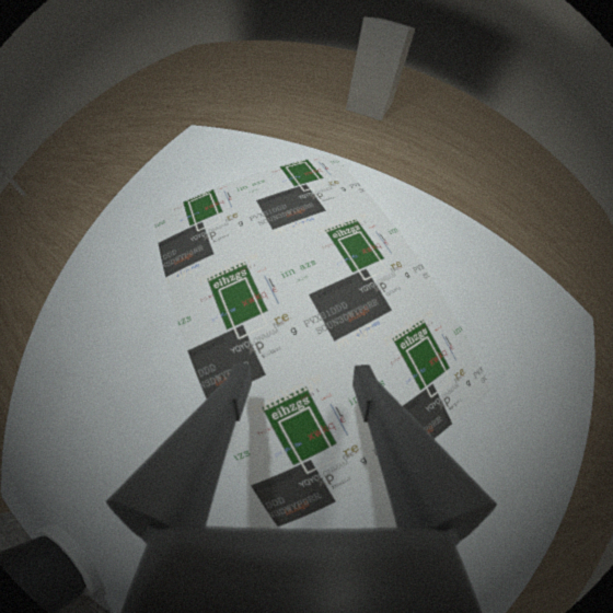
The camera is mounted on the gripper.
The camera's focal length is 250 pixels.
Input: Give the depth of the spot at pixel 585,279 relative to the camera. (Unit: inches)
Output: 46.3
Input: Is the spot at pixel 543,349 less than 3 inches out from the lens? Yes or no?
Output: no
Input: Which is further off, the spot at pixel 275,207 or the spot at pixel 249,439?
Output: spot at pixel 275,207
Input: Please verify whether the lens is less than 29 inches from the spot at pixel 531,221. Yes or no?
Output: no
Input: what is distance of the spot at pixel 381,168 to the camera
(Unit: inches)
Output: 48.9
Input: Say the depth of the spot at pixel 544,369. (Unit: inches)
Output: 7.1
